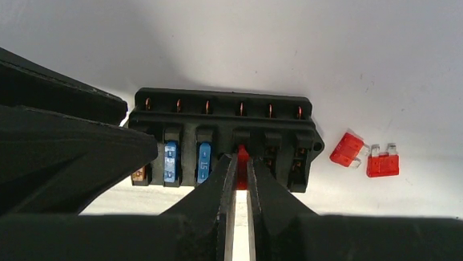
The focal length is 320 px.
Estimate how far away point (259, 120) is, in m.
0.158
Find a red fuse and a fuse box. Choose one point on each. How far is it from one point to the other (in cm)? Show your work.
Red fuse: pixel (243, 154), depth ~ 14.5 cm
Fuse box: pixel (225, 122), depth ~ 15.4 cm
Difference across the image ~ 1.7 cm
Depth difference = 15.4 - 14.5 = 0.9 cm
Straight-line distance = sqrt(difference across the image**2 + depth difference**2) = sqrt(1.7**2 + 0.9**2) = 1.9 cm
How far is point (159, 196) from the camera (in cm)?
19.5
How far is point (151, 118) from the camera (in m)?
0.152
